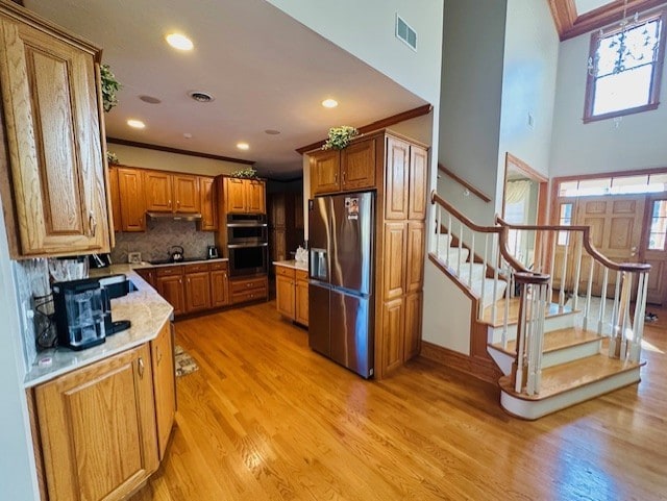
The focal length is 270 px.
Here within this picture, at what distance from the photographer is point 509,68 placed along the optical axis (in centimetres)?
369

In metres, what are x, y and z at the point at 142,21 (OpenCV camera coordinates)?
(-1.20, -1.44, 1.70)

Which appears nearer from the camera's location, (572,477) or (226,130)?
(572,477)

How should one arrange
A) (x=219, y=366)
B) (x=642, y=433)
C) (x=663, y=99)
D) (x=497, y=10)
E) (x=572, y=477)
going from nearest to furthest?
(x=572, y=477) → (x=642, y=433) → (x=219, y=366) → (x=497, y=10) → (x=663, y=99)

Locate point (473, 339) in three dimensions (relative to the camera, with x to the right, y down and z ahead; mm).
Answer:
(1443, 912, 2787)

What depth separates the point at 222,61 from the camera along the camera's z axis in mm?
2127

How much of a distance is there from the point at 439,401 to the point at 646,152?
624cm

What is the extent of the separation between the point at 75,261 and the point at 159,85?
67.0 inches

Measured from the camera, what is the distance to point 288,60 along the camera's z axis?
211 cm

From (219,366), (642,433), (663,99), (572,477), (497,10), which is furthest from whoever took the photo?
(663,99)

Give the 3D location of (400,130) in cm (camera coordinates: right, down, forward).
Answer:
(81, -145, 328)

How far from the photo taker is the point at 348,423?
2148mm

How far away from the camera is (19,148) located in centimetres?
110

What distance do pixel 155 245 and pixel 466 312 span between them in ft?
15.7

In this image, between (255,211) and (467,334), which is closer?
(467,334)

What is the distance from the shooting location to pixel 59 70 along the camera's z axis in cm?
122

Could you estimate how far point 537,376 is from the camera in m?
2.21

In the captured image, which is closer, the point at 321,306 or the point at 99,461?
the point at 99,461

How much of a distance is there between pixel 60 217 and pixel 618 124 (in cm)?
814

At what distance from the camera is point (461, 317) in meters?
2.87

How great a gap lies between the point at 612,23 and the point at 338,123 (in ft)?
20.2

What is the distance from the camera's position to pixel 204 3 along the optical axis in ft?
5.12

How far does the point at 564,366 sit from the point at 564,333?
48cm
